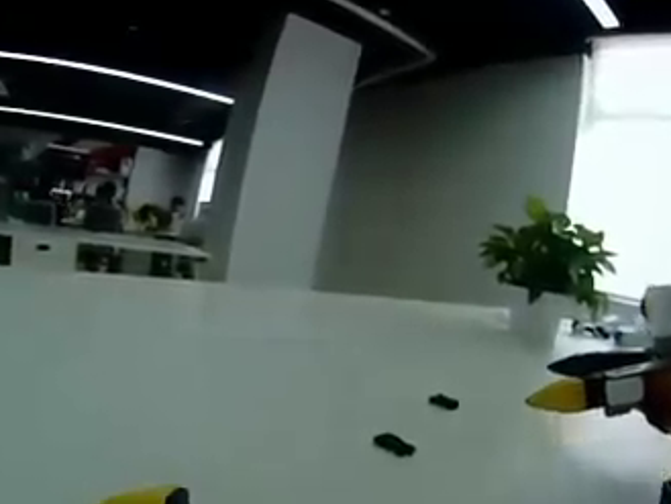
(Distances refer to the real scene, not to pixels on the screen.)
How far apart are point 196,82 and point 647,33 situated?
4.524 meters

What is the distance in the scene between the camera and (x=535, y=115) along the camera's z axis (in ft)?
8.875

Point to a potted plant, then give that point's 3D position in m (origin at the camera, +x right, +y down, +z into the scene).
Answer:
(551, 260), at (0.541, 0.014, 0.990)

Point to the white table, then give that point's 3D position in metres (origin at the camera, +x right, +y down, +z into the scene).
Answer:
(149, 388), at (-0.170, 0.115, 0.347)

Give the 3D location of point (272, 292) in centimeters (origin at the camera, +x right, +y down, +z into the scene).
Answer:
(-16.2, 10.1, 108.8)

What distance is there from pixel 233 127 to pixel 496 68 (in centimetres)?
208.0

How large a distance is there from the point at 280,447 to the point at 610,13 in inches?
107.89

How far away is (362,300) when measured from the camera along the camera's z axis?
1.228 meters

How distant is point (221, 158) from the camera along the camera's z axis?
316.9 cm

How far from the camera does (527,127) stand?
2.740 m

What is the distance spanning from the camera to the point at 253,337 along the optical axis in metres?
0.602

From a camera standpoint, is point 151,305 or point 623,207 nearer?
point 151,305

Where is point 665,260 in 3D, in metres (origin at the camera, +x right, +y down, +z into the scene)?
(1.813, 0.005, 1.884)

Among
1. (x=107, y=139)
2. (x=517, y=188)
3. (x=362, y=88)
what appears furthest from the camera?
(x=107, y=139)

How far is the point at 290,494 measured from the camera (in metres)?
0.221

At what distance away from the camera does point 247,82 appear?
3.095m

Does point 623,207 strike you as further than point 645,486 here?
Yes

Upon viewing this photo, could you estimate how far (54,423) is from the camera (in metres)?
0.241

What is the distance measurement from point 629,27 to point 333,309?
274.2 centimetres
